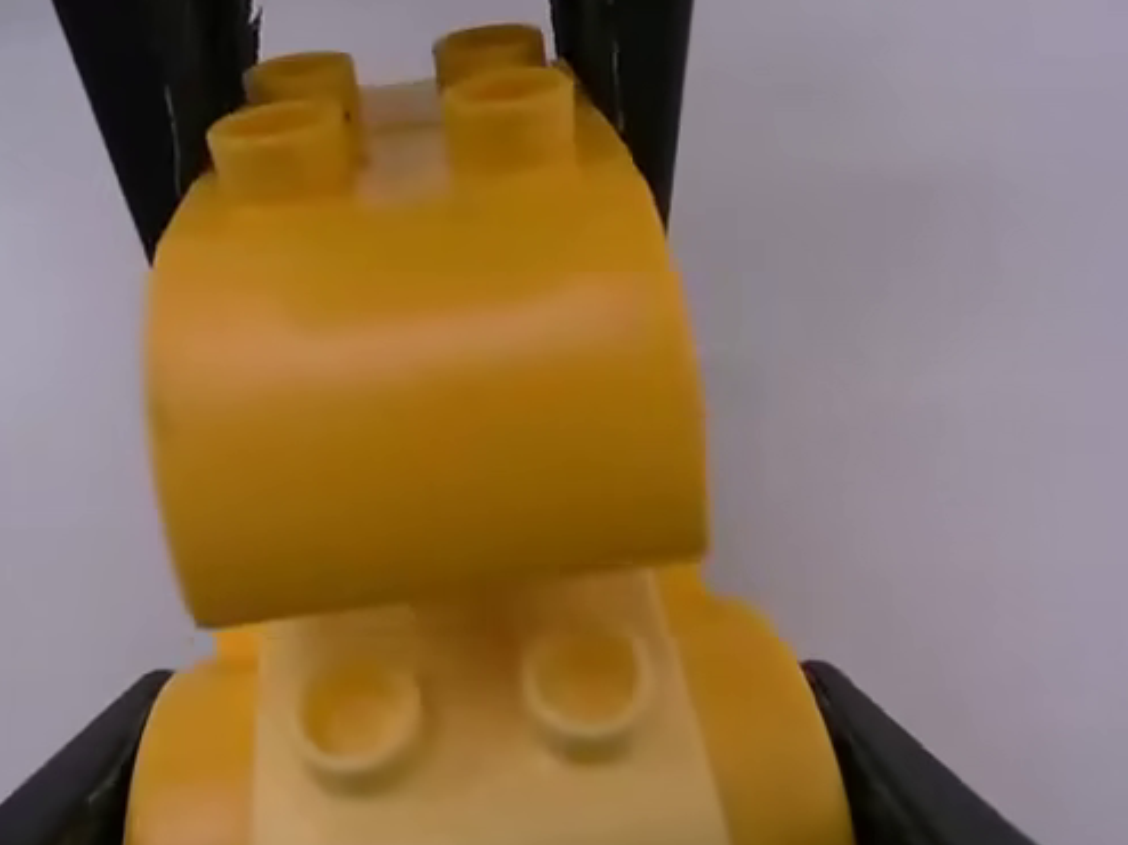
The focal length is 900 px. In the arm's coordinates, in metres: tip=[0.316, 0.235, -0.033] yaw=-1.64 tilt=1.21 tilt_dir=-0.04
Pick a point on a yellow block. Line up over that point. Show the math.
Yellow block: pixel (423, 382)
Where the gripper would land: (495, 720)
Offset right in the picture ≈ 0.000 m
Offset up in the picture ≈ -0.002 m
Picture right, in the arm's axes = (cos(yaw), sin(yaw)) = (cos(-1.64), sin(-1.64)) = (-0.069, -0.998)
Picture up, in the arm's axes = (-sin(yaw), cos(yaw)) = (0.998, -0.069)
Move = offset right × picture right + offset up × picture up = 0.000 × (-0.069, -0.998) + (-0.002) × (0.998, -0.069) = (-0.002, 0.000) m
Target = tip + move = (0.316, 0.235) + (-0.002, 0.000) = (0.314, 0.235) m
Length of the move = √((-0.002)² + 0.000²) = 0.002 m
Lined up before the move (within 0.02 m)? 0.002 < 0.02, so yes
